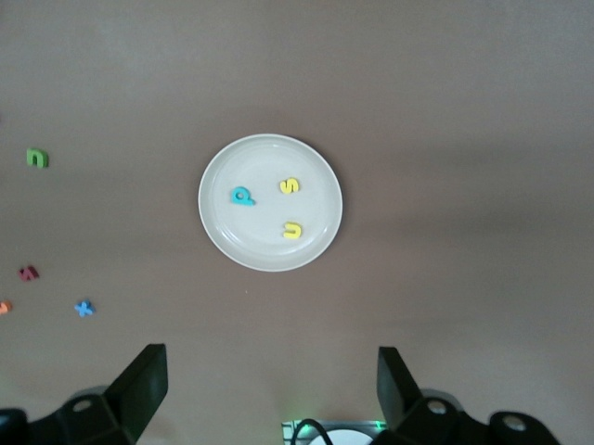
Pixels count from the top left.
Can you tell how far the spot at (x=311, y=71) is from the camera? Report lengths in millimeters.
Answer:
approximately 452mm
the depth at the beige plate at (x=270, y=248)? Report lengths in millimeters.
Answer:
approximately 539mm
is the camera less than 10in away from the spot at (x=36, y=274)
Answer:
no
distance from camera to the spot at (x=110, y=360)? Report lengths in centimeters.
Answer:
approximately 64.4cm
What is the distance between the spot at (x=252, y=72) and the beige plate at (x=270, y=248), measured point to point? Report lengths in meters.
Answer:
approximately 0.245m
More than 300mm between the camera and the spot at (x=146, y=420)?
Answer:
no
